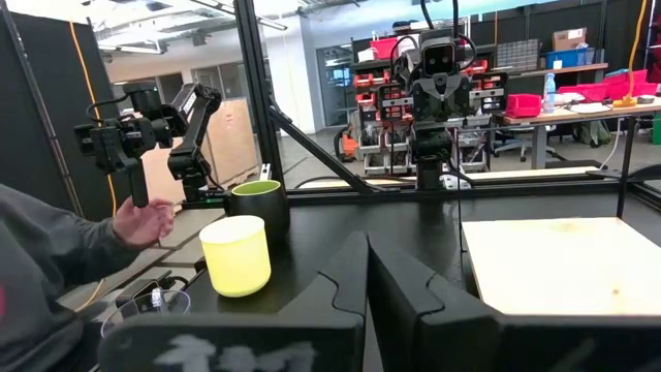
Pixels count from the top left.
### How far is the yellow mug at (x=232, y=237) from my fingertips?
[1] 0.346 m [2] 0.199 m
1

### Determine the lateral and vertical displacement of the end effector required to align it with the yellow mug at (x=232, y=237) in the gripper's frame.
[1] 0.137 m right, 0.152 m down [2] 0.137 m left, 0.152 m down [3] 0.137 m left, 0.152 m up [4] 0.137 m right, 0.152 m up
2

